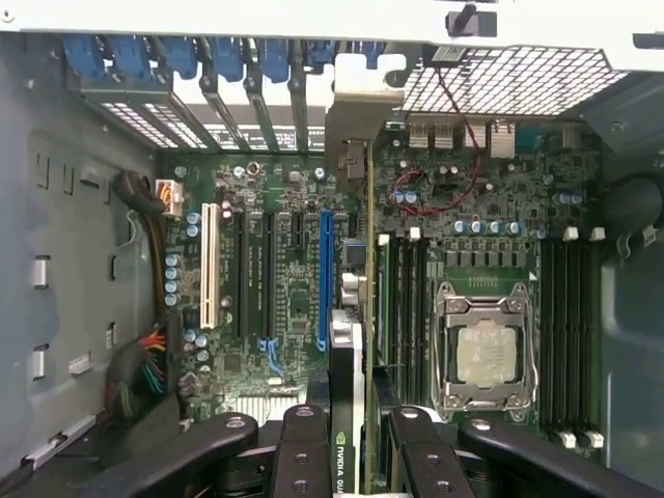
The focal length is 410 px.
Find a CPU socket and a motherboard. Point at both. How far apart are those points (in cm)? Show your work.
CPU socket: pixel (485, 348), depth ~ 29.3 cm
Motherboard: pixel (281, 208), depth ~ 29.6 cm
Offset in the image plane ~ 17.8 cm
Depth offset = 29.6 - 29.3 = 0.3 cm
Straight-line distance = sqrt(offset in the image plane**2 + depth offset**2) = sqrt(17.8**2 + 0.3**2) = 17.8 cm
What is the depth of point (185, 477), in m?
0.082
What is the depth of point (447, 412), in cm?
29.6
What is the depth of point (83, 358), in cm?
20.4
